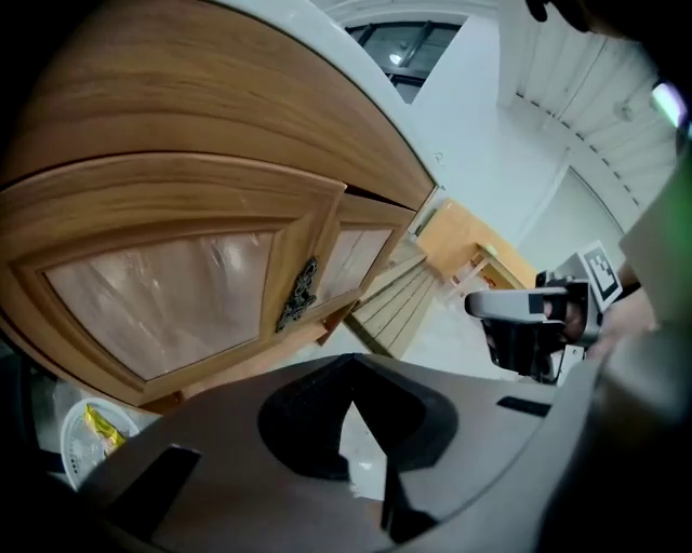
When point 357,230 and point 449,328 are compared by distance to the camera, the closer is point 357,230.
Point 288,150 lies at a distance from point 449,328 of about 157 cm.
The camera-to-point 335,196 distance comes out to 14 cm.
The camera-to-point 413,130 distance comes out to 13 cm.
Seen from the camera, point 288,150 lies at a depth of 8 cm.
